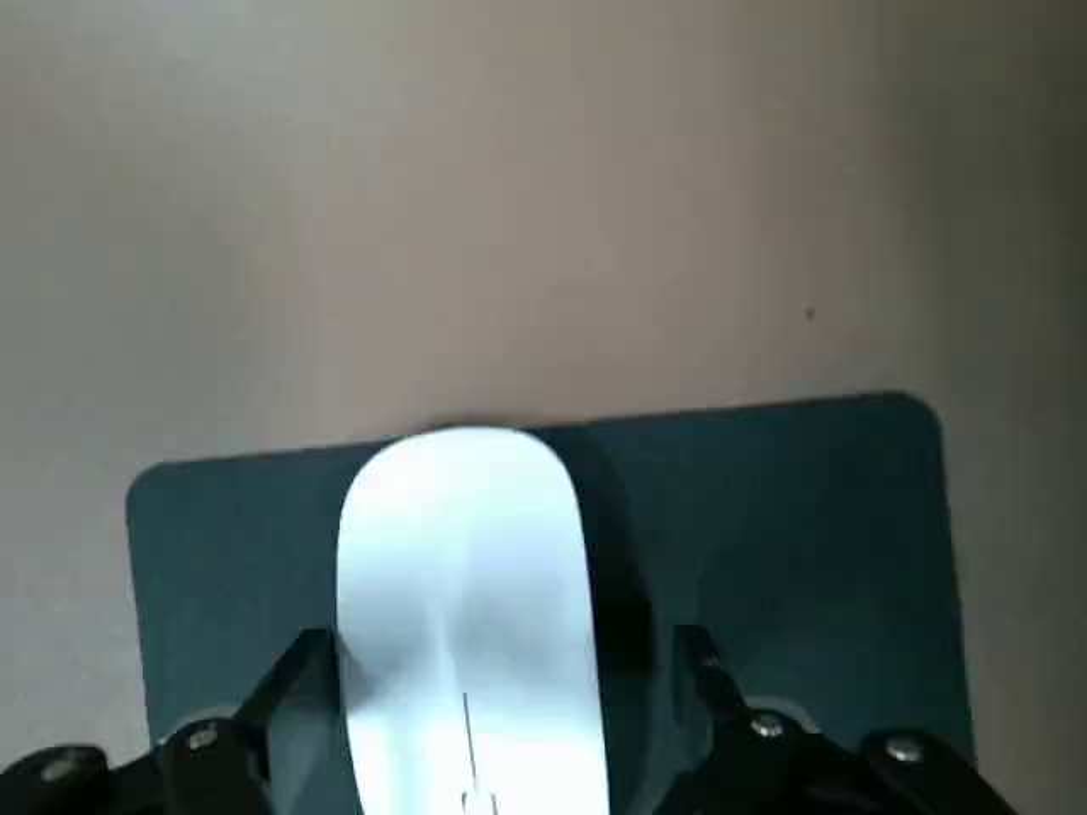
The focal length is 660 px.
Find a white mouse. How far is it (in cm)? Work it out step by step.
Position in the image: (467, 596)
Edge pixels: (339, 639), (593, 616)
Apparent size = sqrt((593 - 339)^2 + (639 - 616)^2) = 255 px
Physical size ≈ 5.6 cm
Depth = focal length * physical size / apparent size = 660 * 5.6 / 255 = 14.5 cm
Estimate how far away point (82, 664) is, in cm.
17.6
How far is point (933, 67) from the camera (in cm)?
15.8
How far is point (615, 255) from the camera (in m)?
0.164
